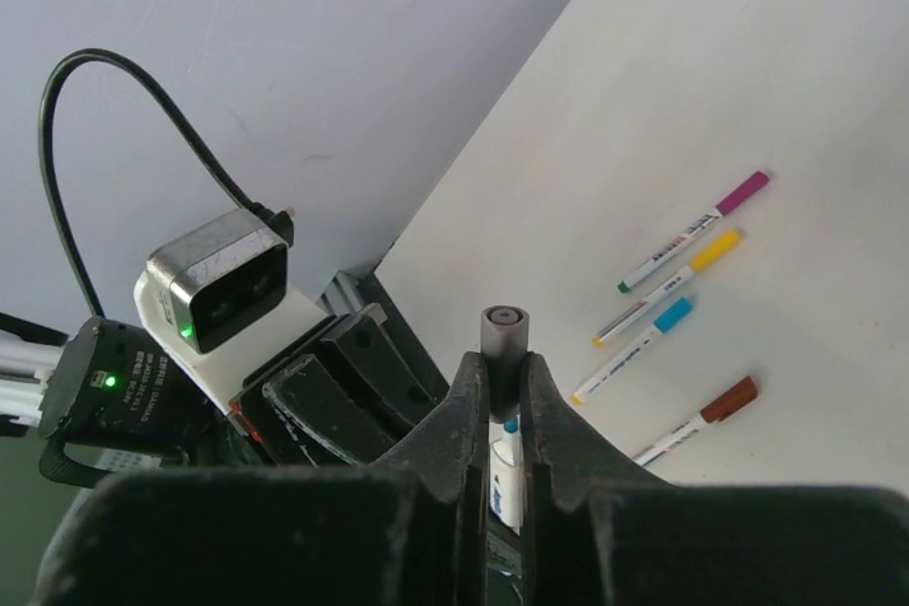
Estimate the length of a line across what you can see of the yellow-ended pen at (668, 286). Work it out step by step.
Actual size ≈ 14.0 cm
Endpoints: (595, 344), (738, 233)
Size in pixels = √((738 − 595)² + (344 − 233)²) = 181 px
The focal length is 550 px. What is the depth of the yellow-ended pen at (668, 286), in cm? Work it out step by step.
Distance from the camera = focal length × actual size / size in pixels = 550 × 14.0 / 181 = 42.5 cm
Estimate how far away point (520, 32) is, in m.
0.695
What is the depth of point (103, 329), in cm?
23.9
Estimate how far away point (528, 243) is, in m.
0.556
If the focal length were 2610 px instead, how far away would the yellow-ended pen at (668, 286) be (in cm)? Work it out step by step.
Distance from the camera = focal length × actual size / size in pixels = 2610 × 14.0 / 181 = 201.9 cm
